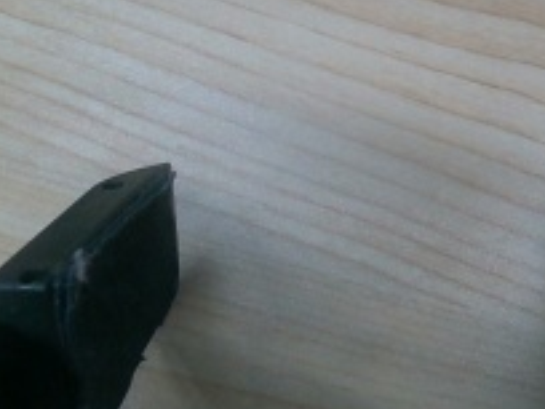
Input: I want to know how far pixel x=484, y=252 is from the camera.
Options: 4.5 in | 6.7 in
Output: 4.5 in
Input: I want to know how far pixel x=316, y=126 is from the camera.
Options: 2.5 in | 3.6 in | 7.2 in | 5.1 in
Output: 5.1 in
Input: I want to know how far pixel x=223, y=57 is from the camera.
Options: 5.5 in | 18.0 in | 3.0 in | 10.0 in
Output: 5.5 in
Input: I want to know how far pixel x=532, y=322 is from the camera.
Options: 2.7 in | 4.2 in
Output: 4.2 in
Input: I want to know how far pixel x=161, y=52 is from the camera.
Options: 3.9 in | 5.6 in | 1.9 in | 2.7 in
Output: 5.6 in
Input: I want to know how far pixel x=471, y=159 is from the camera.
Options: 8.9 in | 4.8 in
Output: 4.8 in
